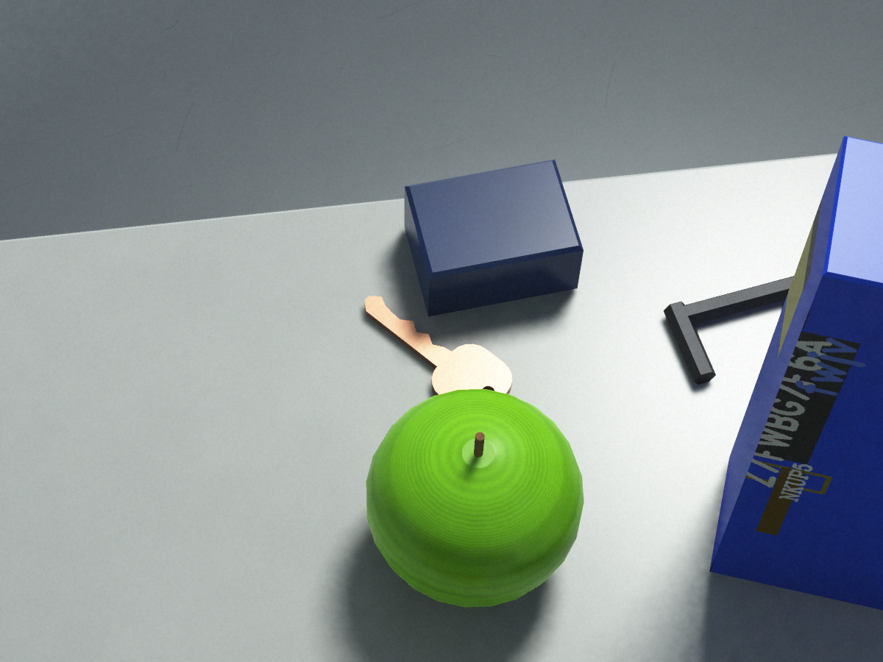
The hex key seen at column 714, row 310 has a depth from the camera of 58 cm.
From where the picture was taken, the block seen at column 492, row 237 is about 57 cm away.
Depth-wise, of the point at column 16, row 450 and the point at column 62, row 47, the nearer is the point at column 16, row 450.
The estimated distance from the hex key seen at column 714, row 310 to the point at column 62, row 47 is 102 cm.
From the lens, the point at column 850, row 570 is about 52 cm away.
